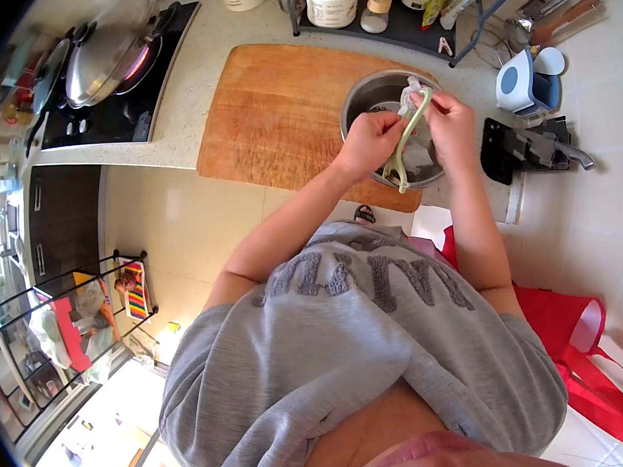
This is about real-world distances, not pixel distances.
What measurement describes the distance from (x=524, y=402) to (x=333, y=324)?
18.5 centimetres

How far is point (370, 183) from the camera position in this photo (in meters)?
0.494

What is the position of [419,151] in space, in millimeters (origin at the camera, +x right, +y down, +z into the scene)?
(193, -152, 423)

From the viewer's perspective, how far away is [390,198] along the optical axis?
488 mm

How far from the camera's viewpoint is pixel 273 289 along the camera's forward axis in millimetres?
239

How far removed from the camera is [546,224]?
0.368 meters

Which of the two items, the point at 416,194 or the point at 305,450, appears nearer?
the point at 305,450

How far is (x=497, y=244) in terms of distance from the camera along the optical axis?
0.934 feet

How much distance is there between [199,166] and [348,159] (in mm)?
374

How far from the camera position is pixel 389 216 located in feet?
4.468

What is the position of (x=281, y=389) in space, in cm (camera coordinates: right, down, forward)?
(-2.4, 10.5, 15.2)

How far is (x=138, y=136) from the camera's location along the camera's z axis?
1.729 feet

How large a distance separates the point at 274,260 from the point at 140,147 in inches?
21.78

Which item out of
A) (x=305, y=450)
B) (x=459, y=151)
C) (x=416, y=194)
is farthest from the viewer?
(x=416, y=194)

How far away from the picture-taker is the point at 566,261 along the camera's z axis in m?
0.296

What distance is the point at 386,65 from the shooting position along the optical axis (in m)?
0.455

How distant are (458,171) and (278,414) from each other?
306 mm

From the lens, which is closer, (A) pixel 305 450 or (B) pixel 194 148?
(A) pixel 305 450

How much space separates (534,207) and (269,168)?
591mm

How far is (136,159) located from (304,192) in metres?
0.570

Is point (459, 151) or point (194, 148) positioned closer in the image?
point (459, 151)

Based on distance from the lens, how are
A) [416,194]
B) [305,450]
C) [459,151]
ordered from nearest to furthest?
[305,450]
[459,151]
[416,194]

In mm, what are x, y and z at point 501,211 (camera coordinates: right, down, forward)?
(458, -58, 504)
